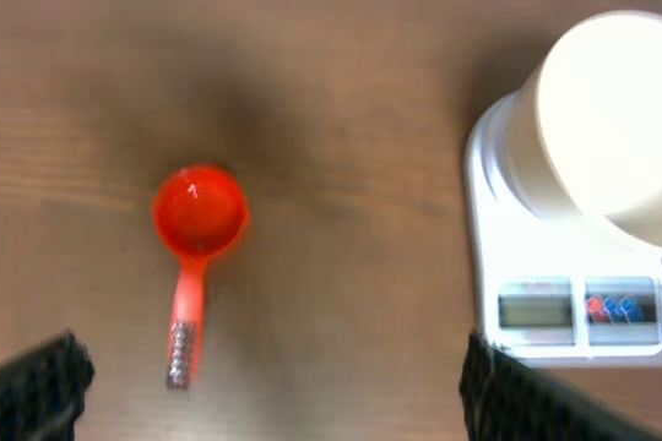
Would tapping the scale @ (570,305) from the right move it closer to the middle of the image? Answer: yes
Would the scale @ (570,305) have to move rightward in the picture to reach its centre? Answer: no
Which way should the scoop @ (200,214) slide to get farther from the centre of the photo, left or right? Answer: left
